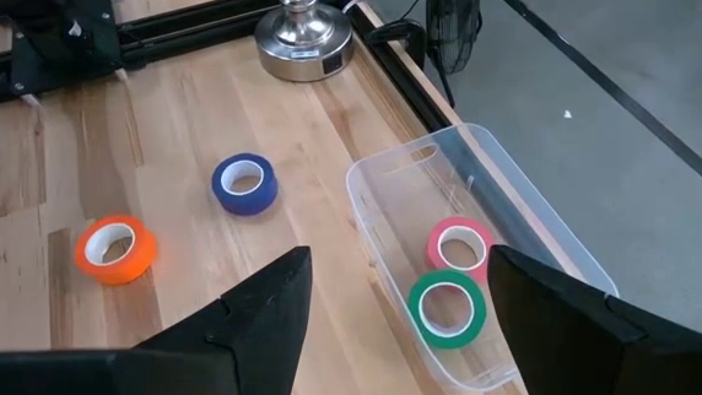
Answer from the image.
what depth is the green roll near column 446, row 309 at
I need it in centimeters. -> about 33.3 cm
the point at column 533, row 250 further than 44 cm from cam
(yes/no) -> no
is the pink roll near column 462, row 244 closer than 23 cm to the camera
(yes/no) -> no
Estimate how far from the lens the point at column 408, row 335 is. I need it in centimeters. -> about 33.6 cm
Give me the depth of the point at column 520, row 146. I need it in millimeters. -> about 1522 mm
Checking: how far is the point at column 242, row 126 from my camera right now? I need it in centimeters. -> about 47.2 cm
